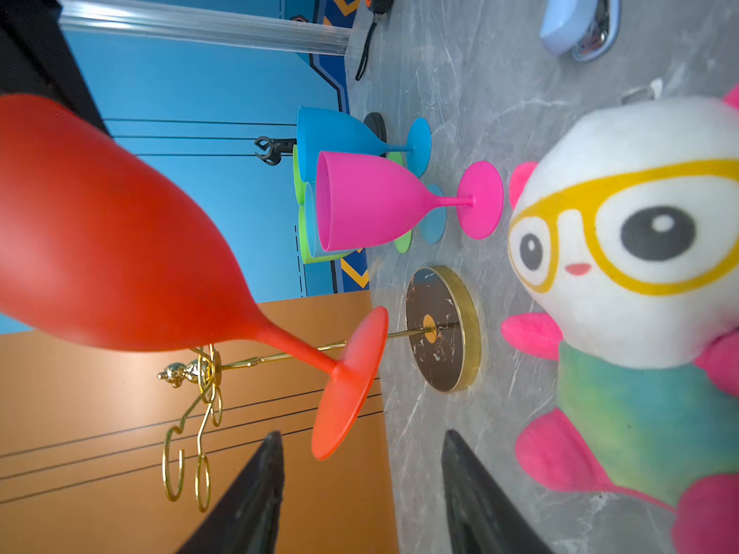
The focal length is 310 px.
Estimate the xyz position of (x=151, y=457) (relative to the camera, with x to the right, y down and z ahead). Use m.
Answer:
(-0.428, 0.333, 0.607)

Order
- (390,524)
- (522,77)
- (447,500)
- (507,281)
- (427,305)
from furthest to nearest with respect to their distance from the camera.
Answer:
1. (390,524)
2. (427,305)
3. (507,281)
4. (522,77)
5. (447,500)

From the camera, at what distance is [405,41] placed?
45.0 cm

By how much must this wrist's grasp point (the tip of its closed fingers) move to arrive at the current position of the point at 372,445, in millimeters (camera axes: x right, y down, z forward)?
(10, 324, 647)

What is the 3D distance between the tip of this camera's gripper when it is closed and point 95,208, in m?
0.119

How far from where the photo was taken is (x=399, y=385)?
0.597m

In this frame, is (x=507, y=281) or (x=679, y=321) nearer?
(x=679, y=321)

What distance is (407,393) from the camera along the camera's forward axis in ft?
1.847

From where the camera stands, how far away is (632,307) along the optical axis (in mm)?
133

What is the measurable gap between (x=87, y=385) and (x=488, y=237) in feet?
2.446

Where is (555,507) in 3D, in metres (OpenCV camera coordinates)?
(0.160, 0.186, 0.273)

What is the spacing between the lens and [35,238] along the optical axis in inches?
3.94

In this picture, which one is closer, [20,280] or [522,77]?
[20,280]

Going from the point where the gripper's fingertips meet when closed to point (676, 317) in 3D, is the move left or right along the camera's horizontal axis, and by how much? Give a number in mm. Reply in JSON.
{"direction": "right", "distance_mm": 124}

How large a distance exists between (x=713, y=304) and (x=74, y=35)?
1.027 metres

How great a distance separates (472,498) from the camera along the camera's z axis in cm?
7.4

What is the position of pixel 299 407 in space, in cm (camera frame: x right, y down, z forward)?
(-15.7, 27.6, 70.1)

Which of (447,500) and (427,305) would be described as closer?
(447,500)

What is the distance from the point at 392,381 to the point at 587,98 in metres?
0.529

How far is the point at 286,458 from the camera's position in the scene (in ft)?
2.245

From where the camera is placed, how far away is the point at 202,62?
70.1 cm

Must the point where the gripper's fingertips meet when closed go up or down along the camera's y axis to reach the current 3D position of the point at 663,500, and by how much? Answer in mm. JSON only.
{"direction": "down", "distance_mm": 49}

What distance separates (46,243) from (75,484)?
0.737 metres

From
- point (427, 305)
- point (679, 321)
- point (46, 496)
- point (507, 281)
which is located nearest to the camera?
point (679, 321)

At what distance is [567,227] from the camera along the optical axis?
150 millimetres

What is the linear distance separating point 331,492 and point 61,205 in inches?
30.27

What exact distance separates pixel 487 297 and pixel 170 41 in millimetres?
849
